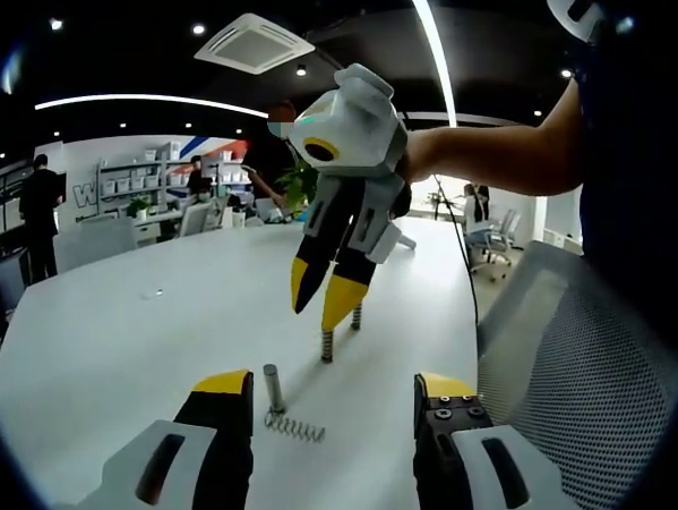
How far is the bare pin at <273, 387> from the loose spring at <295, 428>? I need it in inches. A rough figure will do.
2 in
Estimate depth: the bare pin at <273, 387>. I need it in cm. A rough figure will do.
18 cm
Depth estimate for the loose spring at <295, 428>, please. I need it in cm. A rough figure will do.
17 cm
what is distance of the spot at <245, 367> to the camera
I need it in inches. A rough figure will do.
10 in
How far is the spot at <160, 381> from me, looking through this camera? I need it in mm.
192 mm
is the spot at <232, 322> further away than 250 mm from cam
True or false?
true
